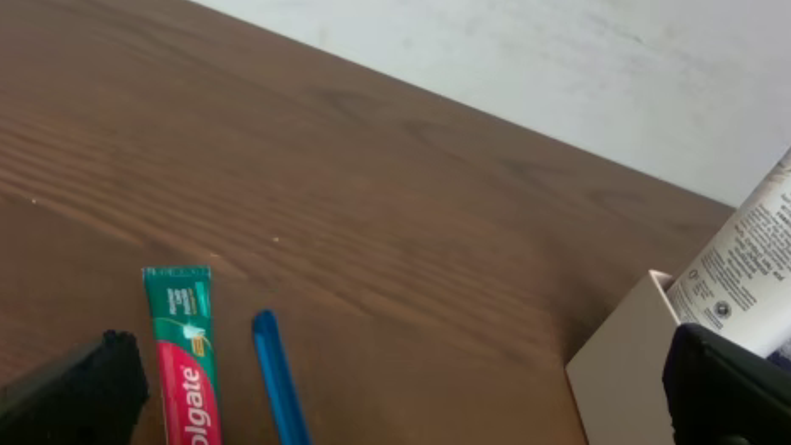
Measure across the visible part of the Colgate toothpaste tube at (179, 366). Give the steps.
Physical size ≈ 2.3 cm
Opposite edges: (159, 368), (213, 364)
Apparent size = √((213 − 159)² + (368 − 364)²) = 54 px
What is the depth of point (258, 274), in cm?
32.3
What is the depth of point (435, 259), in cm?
39.5
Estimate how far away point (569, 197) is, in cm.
54.6
